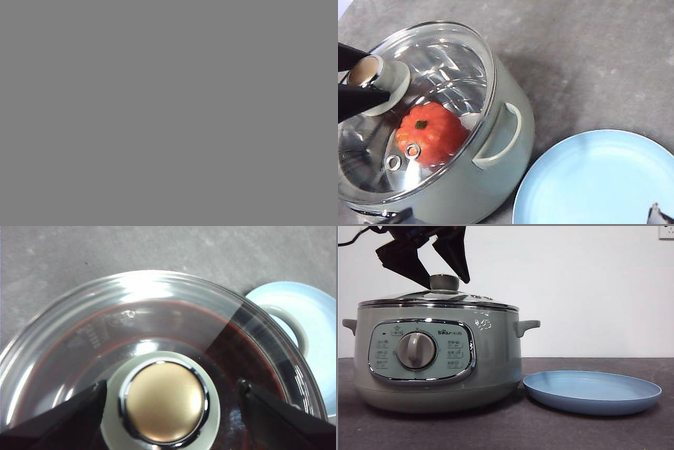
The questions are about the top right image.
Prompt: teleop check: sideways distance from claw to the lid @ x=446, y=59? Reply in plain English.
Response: I'd say 11.2cm left.

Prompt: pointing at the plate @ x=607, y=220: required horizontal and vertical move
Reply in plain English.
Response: Shift it 8.5cm right and 14.0cm down.

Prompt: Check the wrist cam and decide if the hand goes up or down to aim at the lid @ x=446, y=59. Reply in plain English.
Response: It's up.

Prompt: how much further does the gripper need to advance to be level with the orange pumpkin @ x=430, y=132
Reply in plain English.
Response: 26.5cm from the fingertips.

